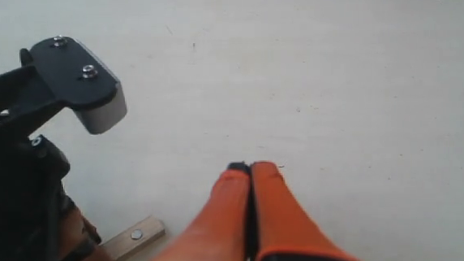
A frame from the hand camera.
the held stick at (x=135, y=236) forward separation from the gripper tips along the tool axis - 5.4 inches
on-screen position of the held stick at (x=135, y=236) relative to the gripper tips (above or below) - below
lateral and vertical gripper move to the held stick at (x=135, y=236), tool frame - 3.3 inches left / 5.3 inches down
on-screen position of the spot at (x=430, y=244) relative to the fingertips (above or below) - below
